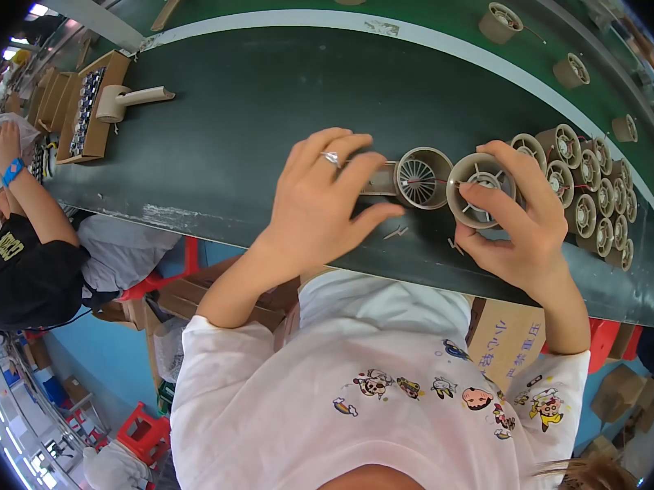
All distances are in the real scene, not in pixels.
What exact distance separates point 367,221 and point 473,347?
0.646m

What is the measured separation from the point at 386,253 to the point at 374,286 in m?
0.151

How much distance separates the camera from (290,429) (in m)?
0.159

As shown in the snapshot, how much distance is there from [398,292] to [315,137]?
0.283 m

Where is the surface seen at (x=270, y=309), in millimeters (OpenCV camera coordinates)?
(-150, 170, 638)

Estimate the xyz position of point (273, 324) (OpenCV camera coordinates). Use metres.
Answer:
(-0.128, 0.188, 0.567)

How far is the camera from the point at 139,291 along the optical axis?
709 mm

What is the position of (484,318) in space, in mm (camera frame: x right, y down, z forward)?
(446, 204, 590)

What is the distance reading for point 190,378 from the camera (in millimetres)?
211

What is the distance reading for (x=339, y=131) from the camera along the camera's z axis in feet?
0.646

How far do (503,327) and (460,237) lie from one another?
2.095ft

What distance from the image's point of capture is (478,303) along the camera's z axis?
59.7 cm

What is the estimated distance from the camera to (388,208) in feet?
0.682

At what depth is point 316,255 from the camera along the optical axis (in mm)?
204

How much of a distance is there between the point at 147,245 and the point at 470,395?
2.706 ft

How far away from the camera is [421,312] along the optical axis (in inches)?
14.50

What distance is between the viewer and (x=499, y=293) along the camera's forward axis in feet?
0.858
